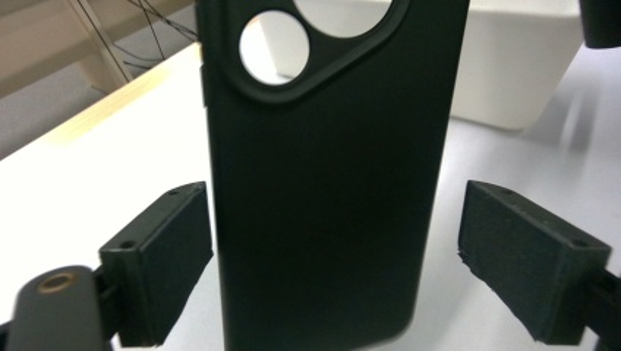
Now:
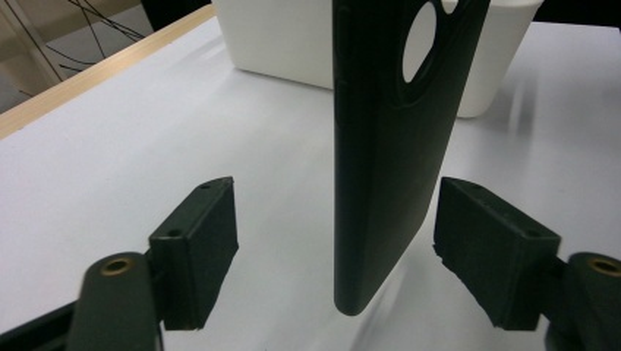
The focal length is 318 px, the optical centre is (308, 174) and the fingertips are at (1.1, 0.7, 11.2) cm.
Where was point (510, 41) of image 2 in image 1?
[563, 52]
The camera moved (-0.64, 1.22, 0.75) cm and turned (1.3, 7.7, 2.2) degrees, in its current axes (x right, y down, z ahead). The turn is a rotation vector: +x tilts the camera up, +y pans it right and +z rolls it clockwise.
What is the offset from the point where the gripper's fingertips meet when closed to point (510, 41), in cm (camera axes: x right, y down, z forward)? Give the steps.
In image 1: (563, 52)
Lens distortion: small
Corrected for the turn = (563, 52) rotated by (-1.3, -7.7, -2.2) degrees = (494, 63)
Parallax in y = 63 - 41 = 22 px
Pixels from centre = 63 - 174 = -111 px
Depth = (focal length * move down - pixels from centre * move ahead) / parallax = (318 * 1.22 - (-111) * 0.75) / 22 = (387.96 - (-83.25)) / 22 = 471.21 / 22 = 21.4 cm
Right of the camera ~ 13.7 cm
Down from the camera ~ -9.1 cm
From the fingertips = (right, down, depth) - fingertips = (13.7, -9.1, 21.4) - (1.1, 0.7, 11.2) = (12.6, -9.8, 10.2) cm
Between the fingers? no
